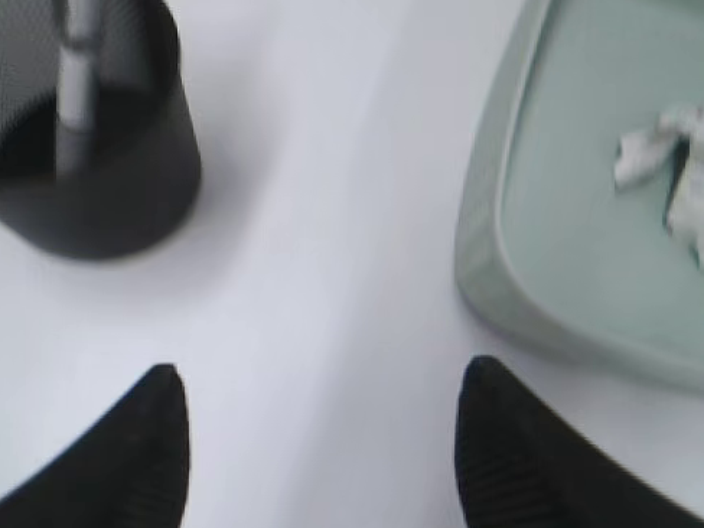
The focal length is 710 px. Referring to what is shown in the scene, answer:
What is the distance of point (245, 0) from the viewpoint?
31.8cm

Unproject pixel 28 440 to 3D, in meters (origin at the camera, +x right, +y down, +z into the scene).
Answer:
(-0.117, 0.064, 0.254)

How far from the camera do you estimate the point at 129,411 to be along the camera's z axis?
9.8 cm

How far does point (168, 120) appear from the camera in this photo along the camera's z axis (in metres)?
0.215

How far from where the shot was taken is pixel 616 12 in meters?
0.327

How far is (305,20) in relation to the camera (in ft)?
1.042

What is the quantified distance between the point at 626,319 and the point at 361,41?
0.166 meters

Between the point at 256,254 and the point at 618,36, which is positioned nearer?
the point at 256,254

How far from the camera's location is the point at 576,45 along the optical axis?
33.0cm

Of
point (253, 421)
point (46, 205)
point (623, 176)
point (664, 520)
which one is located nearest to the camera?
point (664, 520)

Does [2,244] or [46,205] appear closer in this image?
[46,205]

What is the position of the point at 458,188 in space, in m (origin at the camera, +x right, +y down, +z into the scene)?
(0.045, -0.032, 0.300)

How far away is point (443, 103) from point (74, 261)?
168mm

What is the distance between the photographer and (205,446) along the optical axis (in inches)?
10.27

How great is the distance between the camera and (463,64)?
319 millimetres

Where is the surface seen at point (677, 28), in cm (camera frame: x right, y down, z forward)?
(14.7, -10.7, 32.8)

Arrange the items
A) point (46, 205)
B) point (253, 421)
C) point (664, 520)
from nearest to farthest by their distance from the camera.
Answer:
1. point (664, 520)
2. point (46, 205)
3. point (253, 421)

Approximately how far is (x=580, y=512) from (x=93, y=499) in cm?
5.3

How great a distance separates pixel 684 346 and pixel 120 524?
0.269 meters

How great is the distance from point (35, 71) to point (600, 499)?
0.266m

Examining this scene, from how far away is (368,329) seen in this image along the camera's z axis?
0.918ft

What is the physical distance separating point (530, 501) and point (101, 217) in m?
0.181

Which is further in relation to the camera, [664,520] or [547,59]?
[547,59]
